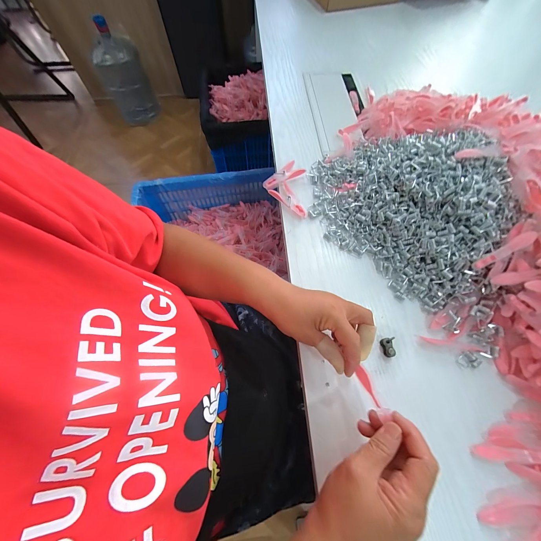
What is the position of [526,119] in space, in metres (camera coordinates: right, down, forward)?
(0.394, -0.233, 0.370)

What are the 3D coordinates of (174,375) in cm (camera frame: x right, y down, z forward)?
(-8.4, 9.2, 21.0)

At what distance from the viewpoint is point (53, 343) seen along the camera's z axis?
15.2 centimetres

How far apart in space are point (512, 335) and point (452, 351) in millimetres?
73

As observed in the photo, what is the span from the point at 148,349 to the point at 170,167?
63.82 inches

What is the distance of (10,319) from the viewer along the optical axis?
0.463ft

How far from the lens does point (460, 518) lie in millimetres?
249

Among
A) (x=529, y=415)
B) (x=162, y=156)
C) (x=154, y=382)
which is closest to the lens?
(x=154, y=382)

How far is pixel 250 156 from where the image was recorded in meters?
1.175

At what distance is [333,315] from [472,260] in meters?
0.218

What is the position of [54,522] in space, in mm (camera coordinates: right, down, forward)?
(-130, 152, 144)

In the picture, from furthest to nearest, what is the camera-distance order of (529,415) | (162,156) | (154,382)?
(162,156) > (529,415) > (154,382)

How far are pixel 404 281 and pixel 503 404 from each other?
0.180 meters

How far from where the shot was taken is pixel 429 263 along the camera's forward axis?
1.122ft

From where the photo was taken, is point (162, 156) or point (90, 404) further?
point (162, 156)

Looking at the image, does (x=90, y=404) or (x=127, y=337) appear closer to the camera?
(x=90, y=404)

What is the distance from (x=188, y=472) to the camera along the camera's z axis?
0.637 feet

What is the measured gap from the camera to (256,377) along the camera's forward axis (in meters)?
0.334

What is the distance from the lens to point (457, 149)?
346 millimetres

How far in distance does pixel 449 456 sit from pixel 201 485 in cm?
26.7

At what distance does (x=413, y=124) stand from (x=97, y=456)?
1.999ft

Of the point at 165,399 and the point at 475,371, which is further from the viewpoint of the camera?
the point at 475,371

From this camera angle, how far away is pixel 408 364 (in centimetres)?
31.2
